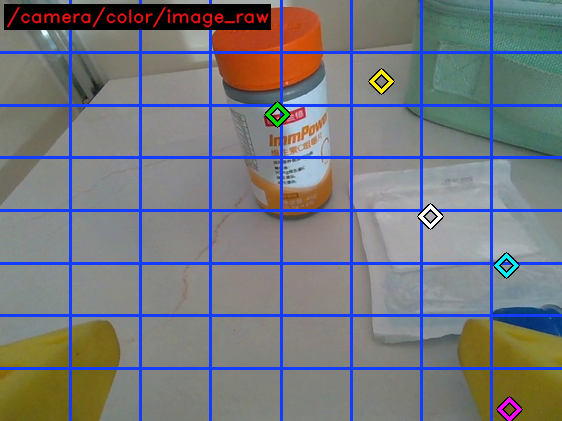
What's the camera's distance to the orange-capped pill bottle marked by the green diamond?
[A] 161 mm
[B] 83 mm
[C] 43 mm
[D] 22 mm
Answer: [A] 161 mm
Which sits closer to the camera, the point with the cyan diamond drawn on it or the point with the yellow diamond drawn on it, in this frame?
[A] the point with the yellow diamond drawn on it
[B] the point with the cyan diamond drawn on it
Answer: [B] the point with the cyan diamond drawn on it
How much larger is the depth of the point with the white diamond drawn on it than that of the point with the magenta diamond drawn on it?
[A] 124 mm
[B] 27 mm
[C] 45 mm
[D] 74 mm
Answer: [A] 124 mm
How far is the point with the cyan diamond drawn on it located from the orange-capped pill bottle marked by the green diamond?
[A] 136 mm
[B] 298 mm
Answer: [A] 136 mm
